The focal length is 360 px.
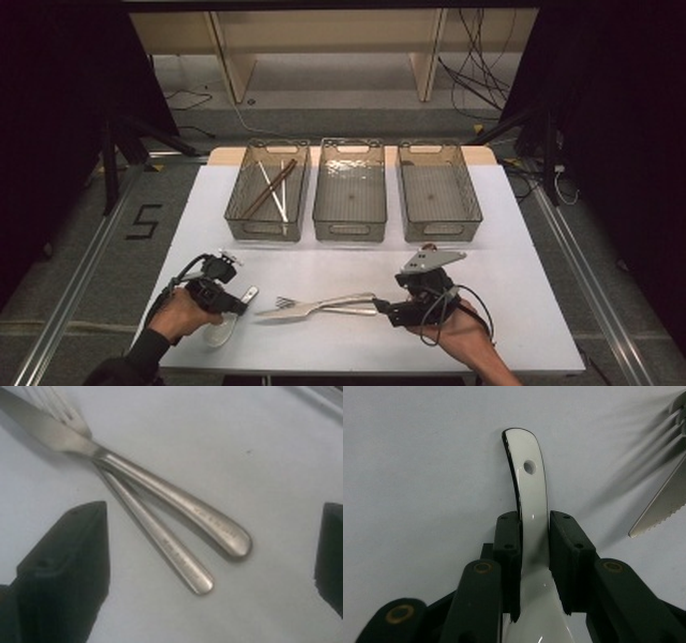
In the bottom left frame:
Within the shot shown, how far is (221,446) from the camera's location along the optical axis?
23.7 centimetres

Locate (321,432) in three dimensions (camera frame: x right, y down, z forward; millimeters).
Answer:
(98, -54, 231)

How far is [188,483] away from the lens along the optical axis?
8.97 inches

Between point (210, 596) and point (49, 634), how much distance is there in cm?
13.3

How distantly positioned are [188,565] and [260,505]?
0.184ft

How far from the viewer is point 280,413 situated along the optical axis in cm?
24.3

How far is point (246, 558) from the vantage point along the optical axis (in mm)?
201

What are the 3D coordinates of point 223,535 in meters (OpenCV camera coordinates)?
(0.029, 0.012, 0.206)

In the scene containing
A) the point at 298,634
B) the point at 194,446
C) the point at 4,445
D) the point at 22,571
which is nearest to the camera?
the point at 22,571

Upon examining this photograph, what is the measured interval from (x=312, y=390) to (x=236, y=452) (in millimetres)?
74

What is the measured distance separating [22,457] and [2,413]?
0.050 m

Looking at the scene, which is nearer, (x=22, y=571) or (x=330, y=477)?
(x=22, y=571)

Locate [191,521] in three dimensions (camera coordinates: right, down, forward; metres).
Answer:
(0.012, 0.004, 0.213)

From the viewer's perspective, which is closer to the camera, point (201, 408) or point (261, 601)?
point (261, 601)

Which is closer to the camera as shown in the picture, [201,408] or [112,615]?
[112,615]

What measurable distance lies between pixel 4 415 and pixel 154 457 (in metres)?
0.128

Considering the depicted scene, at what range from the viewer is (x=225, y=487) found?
0.223 meters

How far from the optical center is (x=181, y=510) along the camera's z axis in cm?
21.6

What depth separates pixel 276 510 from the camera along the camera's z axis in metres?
0.211

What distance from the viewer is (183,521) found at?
21.6cm

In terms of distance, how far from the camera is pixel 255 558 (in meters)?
0.200

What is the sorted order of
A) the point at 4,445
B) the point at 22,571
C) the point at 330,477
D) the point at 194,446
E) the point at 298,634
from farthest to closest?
the point at 4,445
the point at 194,446
the point at 330,477
the point at 298,634
the point at 22,571
